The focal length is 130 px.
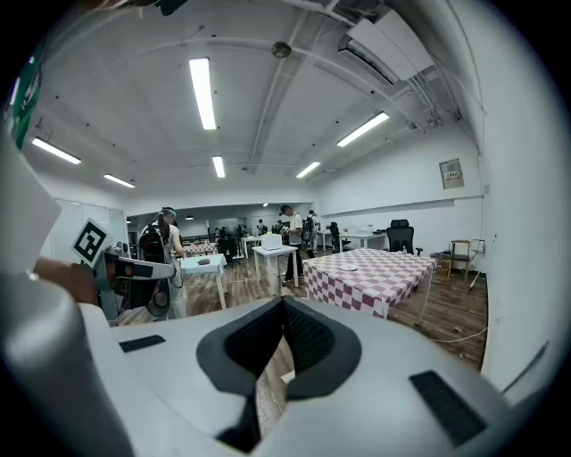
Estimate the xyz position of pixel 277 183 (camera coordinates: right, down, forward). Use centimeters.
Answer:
(-29.1, -192.6, 525.2)

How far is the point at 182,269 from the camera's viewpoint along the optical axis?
4.721 ft

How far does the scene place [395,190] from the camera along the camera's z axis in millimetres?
2691

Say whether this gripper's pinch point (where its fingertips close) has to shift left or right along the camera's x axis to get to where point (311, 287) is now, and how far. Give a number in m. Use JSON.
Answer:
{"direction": "right", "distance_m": 0.292}

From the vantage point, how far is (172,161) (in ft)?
10.736

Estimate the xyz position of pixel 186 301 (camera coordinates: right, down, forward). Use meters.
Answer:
(-1.719, 1.224, 1.908)

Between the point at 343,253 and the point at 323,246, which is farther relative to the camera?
the point at 323,246

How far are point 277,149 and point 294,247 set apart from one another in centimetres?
297.4

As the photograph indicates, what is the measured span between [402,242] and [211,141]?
4.901 metres

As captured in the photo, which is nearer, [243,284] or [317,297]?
[317,297]

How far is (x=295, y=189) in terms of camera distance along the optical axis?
557.4cm

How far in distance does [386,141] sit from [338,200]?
2.519m

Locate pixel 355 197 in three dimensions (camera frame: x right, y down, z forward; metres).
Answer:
(2.265, -1.070, 3.944)

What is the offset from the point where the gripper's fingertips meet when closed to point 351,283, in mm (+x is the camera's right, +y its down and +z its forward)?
(454, 295, 713)

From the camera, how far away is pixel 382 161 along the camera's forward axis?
112.46 inches

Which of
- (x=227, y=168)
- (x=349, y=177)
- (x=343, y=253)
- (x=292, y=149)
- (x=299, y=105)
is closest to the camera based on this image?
(x=343, y=253)

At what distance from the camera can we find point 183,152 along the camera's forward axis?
305.0cm

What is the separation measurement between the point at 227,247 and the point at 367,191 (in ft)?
14.290

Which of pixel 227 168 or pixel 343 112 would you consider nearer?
pixel 343 112

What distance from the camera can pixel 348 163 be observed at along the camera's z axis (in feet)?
12.980

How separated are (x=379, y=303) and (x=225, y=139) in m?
4.179

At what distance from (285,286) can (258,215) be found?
4.317 meters

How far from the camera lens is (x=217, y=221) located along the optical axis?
5546 mm

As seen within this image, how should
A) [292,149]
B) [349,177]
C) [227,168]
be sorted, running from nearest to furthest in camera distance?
[292,149] → [349,177] → [227,168]

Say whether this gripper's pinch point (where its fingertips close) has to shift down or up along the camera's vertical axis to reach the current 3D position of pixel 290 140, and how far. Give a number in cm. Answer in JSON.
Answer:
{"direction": "up", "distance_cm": 247.3}

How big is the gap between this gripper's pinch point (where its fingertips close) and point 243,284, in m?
2.893

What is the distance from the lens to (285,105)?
6.486 feet
